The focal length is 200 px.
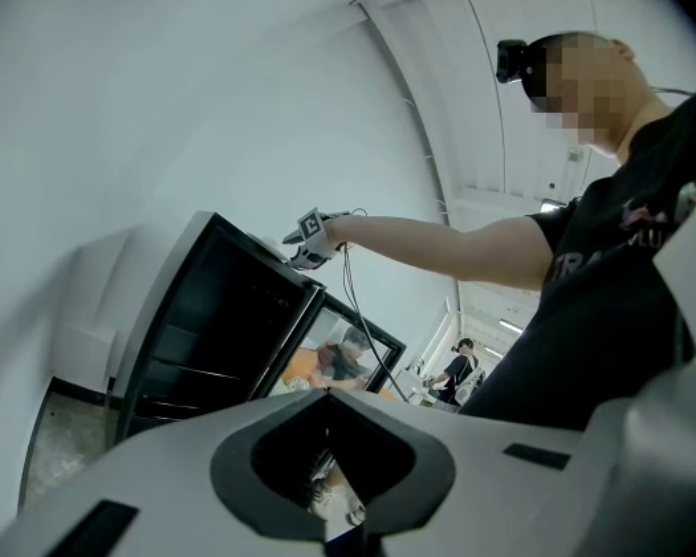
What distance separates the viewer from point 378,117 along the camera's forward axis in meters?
1.283

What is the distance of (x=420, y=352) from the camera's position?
3.732 metres

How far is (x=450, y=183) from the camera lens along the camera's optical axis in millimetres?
2035

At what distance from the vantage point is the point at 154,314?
31.0cm

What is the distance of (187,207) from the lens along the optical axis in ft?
2.075

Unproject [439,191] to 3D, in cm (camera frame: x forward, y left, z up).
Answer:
(230.0, -113.8, 106.8)

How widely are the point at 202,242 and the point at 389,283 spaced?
1743 mm

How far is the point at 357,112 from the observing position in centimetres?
112.9

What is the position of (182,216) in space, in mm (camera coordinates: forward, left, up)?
(627, 654, 259)

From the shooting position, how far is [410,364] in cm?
344.3

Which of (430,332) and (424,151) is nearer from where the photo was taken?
(424,151)

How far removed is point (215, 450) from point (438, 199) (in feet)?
9.042

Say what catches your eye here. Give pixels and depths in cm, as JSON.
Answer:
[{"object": "fridge", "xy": [215, 333], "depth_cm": 65.2}]

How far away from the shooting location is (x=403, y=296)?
227.9 cm

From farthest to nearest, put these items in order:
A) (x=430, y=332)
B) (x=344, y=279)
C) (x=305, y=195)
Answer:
(x=430, y=332) → (x=344, y=279) → (x=305, y=195)

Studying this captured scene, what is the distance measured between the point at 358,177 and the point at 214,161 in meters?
0.923

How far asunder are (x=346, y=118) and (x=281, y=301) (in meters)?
1.209

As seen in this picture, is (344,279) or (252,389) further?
(344,279)
